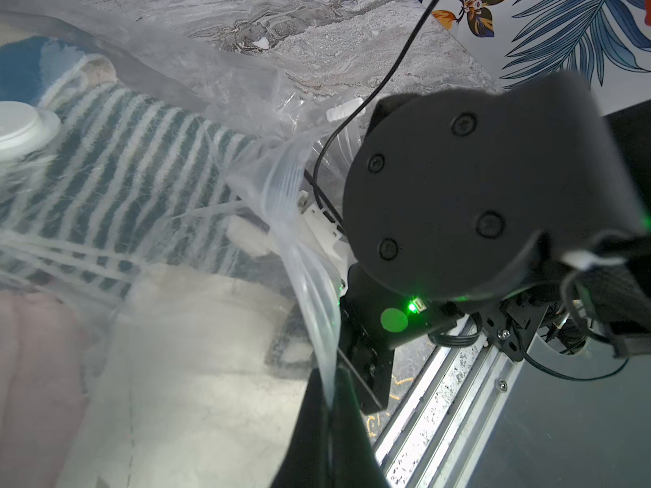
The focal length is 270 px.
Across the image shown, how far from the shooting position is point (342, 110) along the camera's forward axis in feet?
1.14

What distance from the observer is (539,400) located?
1.011 feet

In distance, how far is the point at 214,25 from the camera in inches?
13.25

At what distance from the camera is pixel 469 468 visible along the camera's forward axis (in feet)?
0.90

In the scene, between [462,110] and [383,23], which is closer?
[462,110]

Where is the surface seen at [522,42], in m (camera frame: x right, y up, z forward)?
(0.333, 0.319, 0.439)

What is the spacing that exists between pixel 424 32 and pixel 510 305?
409 mm

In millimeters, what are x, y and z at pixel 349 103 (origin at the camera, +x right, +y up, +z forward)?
(31, 175, 353)

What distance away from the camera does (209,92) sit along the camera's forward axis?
311 mm

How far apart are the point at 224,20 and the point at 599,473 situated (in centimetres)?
66.5

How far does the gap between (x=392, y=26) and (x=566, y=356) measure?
0.49 metres

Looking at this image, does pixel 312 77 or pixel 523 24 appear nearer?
pixel 312 77

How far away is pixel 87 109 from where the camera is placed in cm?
26.0

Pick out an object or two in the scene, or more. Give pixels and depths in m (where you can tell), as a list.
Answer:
- vacuum bag (252, 93): 0.325 m
- striped towel (116, 148)

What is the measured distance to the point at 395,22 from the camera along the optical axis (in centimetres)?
41.8

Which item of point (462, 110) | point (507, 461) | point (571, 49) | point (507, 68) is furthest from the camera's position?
point (507, 68)

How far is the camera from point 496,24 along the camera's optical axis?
44.6 cm

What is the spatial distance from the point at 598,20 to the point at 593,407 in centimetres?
48.9
